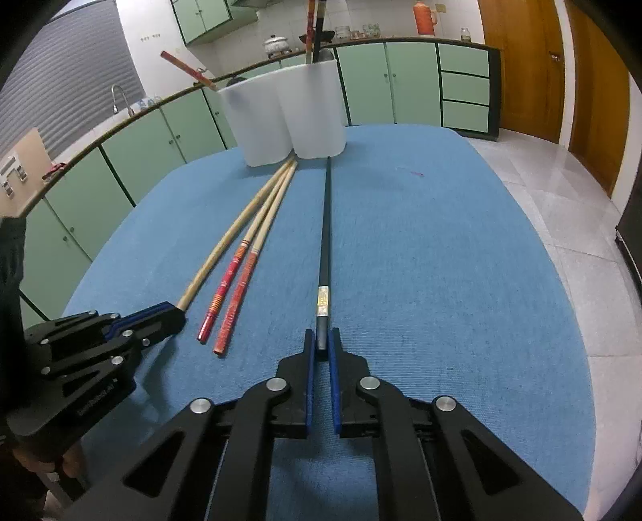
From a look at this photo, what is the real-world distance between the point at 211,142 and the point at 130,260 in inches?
72.64

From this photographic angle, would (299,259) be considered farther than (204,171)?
No

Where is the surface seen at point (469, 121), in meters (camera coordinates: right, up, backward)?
(1.142, 1.170, -1.369)

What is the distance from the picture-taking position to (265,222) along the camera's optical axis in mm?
214

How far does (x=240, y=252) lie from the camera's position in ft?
0.638

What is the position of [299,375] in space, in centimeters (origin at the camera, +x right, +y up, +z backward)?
(-0.8, -3.8, -8.7)

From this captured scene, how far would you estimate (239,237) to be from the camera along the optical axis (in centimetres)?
21.5

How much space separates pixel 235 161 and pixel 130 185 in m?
1.314

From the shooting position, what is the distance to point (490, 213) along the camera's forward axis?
0.172 m

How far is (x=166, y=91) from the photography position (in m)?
1.493

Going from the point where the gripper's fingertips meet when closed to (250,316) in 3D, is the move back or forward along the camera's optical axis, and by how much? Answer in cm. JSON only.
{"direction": "forward", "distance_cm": 2.6}

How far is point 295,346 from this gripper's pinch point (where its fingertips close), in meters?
0.017

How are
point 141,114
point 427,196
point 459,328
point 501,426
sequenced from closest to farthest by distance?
point 501,426, point 459,328, point 427,196, point 141,114

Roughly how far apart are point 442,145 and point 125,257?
459 millimetres

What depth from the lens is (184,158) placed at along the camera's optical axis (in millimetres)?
1438

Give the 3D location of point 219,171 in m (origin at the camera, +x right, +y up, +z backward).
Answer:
(-0.166, 0.167, -0.356)

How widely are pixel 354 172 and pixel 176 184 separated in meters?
0.342

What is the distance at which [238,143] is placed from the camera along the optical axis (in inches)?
11.73

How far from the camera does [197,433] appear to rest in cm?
5.3

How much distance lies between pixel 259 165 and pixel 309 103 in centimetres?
12.0

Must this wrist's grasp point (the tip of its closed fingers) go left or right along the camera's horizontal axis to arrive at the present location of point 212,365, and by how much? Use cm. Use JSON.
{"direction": "left", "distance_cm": 6.8}

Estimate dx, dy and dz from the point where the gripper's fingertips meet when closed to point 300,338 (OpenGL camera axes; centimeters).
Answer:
(-1.3, -0.1, -0.8)

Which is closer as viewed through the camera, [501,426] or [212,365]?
[501,426]

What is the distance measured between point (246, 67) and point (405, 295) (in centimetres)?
242.8

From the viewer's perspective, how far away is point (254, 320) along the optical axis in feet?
0.499

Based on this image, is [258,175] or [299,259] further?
[258,175]

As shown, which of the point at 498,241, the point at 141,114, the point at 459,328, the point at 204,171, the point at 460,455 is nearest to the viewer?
the point at 460,455
